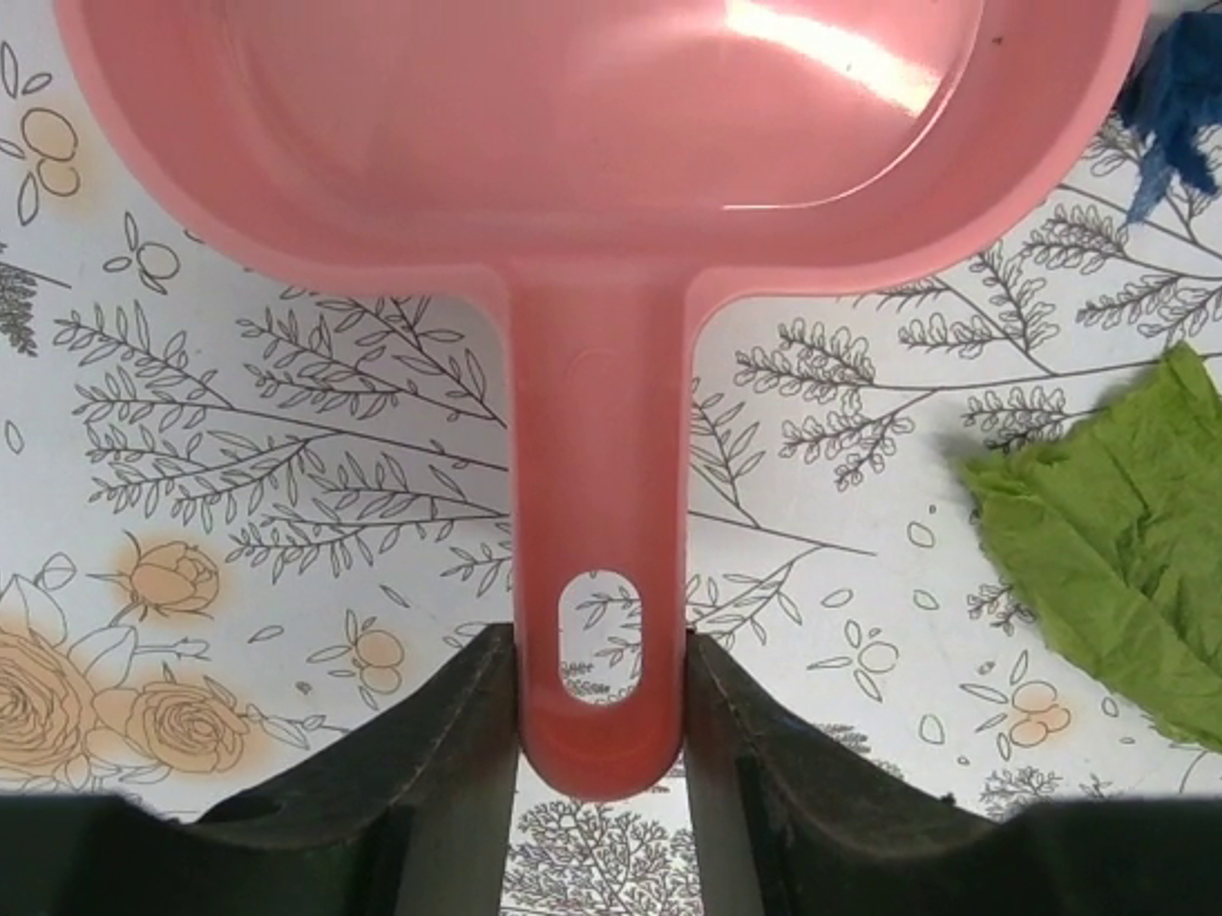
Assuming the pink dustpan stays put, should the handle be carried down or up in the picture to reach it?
up
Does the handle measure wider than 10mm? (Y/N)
Y
